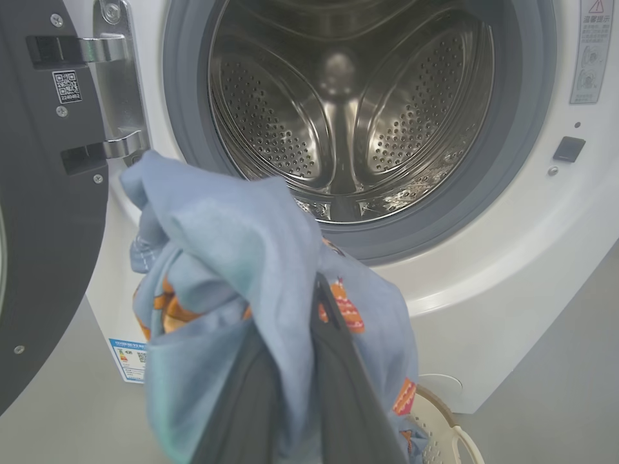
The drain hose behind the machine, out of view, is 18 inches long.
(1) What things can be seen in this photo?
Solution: Washing machine, blue patterned cloth, dark gripper, pale basket, stickers
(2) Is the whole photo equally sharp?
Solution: No, the gripper and the nearest part of the cloth are blurry, while the washing machine behind them is clearer.
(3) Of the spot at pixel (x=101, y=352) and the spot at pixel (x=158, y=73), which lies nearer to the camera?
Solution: spot at pixel (x=158, y=73)
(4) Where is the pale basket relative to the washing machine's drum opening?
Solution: The basket is below the drum opening, partly hidden behind the cloth.
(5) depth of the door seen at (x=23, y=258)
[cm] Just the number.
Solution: 19.9
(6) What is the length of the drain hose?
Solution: The drain hose is 18 inches long.
